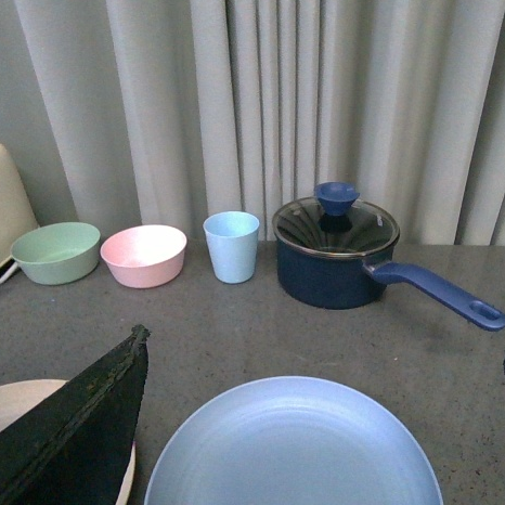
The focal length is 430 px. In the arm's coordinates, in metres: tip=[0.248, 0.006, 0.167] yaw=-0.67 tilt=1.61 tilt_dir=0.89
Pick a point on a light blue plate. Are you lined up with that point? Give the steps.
Light blue plate: pixel (292, 445)
Spot straight below the gripper: below the image
Error right in the image ≈ -0.011 m
Error up in the image ≈ 0.181 m
Image right, in the arm's axes = (cos(yaw), sin(yaw)) = (cos(-0.67), sin(-0.67)) = (0.784, -0.621)
Image up, in the arm's axes = (-sin(yaw), cos(yaw)) = (0.621, 0.784)
Move = error right · image right + error up · image up = -0.011 · (0.784, -0.621) + 0.181 · (0.621, 0.784) = (0.104, 0.149) m
Goal = tip + move = (0.248, 0.006) + (0.104, 0.149) = (0.352, 0.155) m
Distance to move = √(0.104² + 0.149²) = 0.182 m
Lined up (within 0.02 m)? 0.182 ≥ 0.02, so no
